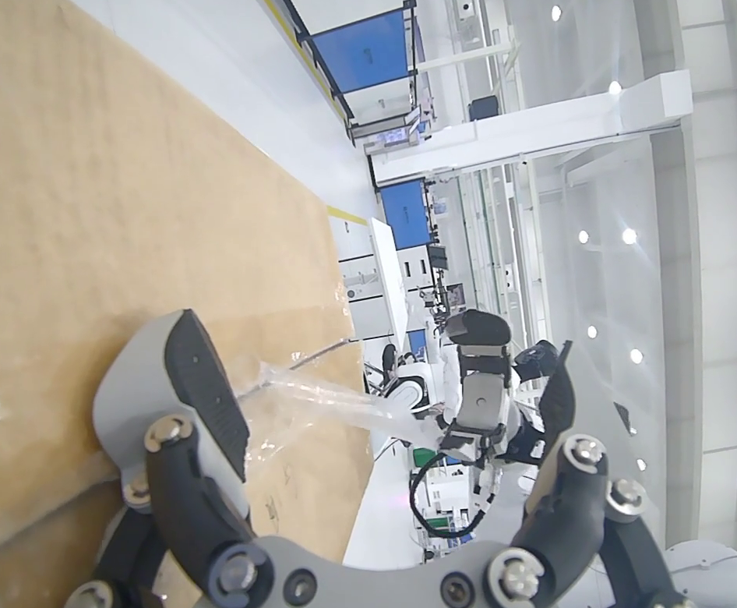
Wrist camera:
Q: Q: distance between the point at (x=265, y=10) and the point at (x=280, y=104)?
A: 0.5 m B: 0.4 m C: 1.0 m D: 0.7 m
A: D
Q: Distance from camera to the point at (x=381, y=33): does it exceed 2 m?
A: Yes B: No
A: A
Q: does the point at (x=364, y=59) exceed 3 m in distance from the camera
A: No B: Yes
A: B
Q: what is distance of the point at (x=259, y=57) to the camera
A: 2.6 m B: 1.3 m
A: A
Q: I want to know how far the point at (x=376, y=54) is from the camera.
A: 2.6 m B: 6.9 m C: 4.2 m
A: C
